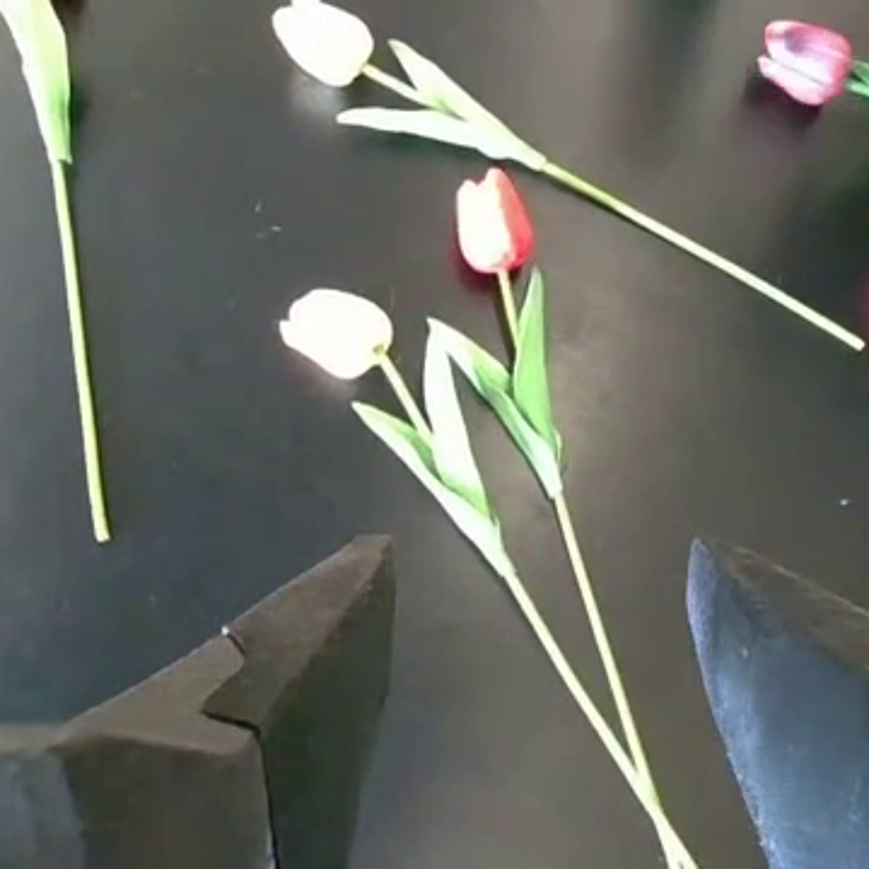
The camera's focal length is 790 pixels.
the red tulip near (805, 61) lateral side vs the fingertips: right
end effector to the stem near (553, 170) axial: 330 mm
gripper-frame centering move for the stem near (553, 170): 26 mm right; 50 mm up
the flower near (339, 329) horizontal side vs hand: left
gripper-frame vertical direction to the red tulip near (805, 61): up
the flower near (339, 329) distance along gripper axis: 253 mm
